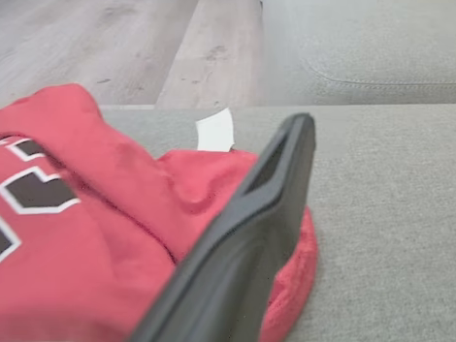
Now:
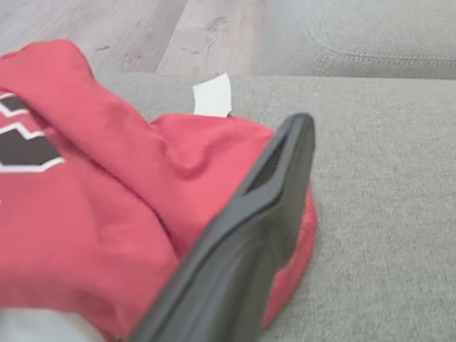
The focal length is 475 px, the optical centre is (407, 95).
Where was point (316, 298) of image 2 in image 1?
[319, 324]
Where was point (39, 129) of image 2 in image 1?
[55, 171]
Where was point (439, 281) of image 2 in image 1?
[437, 303]
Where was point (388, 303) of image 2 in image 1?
[388, 326]
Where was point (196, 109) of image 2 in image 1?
[200, 144]
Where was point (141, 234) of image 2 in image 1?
[152, 268]
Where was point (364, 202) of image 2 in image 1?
[363, 229]
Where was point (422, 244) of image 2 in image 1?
[419, 268]
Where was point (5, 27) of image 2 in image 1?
[6, 63]
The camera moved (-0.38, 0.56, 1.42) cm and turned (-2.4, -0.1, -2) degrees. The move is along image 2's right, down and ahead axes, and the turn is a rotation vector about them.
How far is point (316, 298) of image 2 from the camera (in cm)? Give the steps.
In image 1: (319, 324)
Lens distortion: small
Corrected for the turn = (319, 324) rotated by (2.4, 0.1, 2) degrees = (314, 297)
Disparity in x = 314 - 316 = -2 px, too small to triangulate
Depth ≈ 20.2 cm
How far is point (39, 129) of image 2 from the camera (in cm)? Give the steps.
In image 1: (55, 171)
Lens distortion: too large to triangulate
Depth ≈ 19.1 cm
